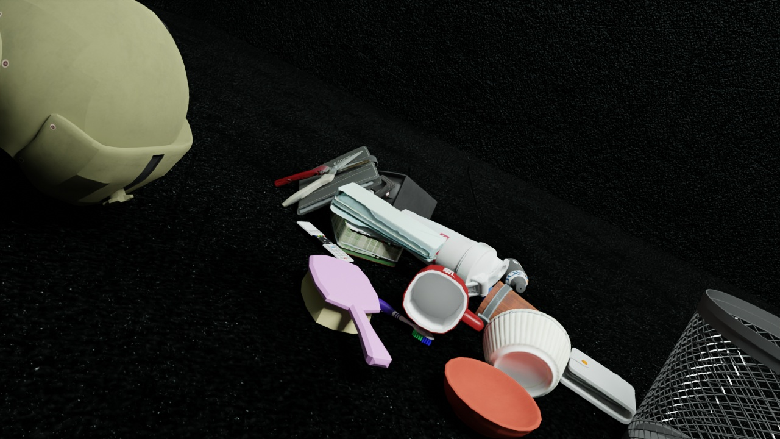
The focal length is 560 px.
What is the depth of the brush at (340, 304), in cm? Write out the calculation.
Opposite edges: (301, 286), (391, 359)
Real size across the line of sight ≈ 14.4 cm
Apparent size = √((391 − 301)² + (359 − 286)²) = 116 px
Distance from the camera = focal length × real size / apparent size = 560 × 14.4 / 116 = 69.5 cm
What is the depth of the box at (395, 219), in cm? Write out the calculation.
Opposite edges: (336, 193), (438, 251)
Real size across the line of sight ≈ 19.7 cm
Apparent size = √((438 − 336)² + (251 − 193)²) = 117 px
Distance from the camera = focal length × real size / apparent size = 560 × 19.7 / 117 = 94.3 cm
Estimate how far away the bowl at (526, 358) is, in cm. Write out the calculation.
Opposite edges: (490, 320), (562, 375)
Real size across the line of sight ≈ 11.7 cm
Apparent size = √((562 − 490)² + (375 − 320)²) = 91 px
Distance from the camera = focal length × real size / apparent size = 560 × 11.7 / 91 = 72.0 cm
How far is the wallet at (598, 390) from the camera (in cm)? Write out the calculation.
Opposite edges: (567, 364), (636, 410)
Real size across the line of sight ≈ 12.6 cm
Apparent size = √((636 − 567)² + (410 − 364)²) = 83 px
Distance from the camera = focal length × real size / apparent size = 560 × 12.6 / 83 = 85.0 cm
